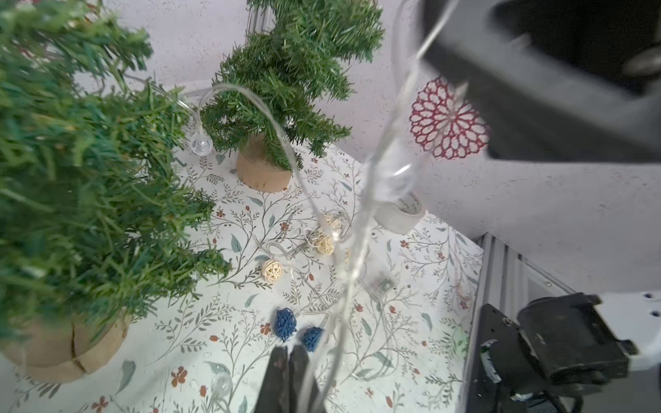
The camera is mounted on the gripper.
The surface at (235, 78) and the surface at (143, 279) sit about 29.4 centimeters from each other.
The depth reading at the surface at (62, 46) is 10.6 centimeters.
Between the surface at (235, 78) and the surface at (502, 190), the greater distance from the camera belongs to the surface at (502, 190).
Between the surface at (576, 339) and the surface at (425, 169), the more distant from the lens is the surface at (425, 169).
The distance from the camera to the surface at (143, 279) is 14.1 centimeters.
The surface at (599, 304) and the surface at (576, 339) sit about 4.4 centimeters from each other.
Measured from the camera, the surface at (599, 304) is 32.9 centimeters away.
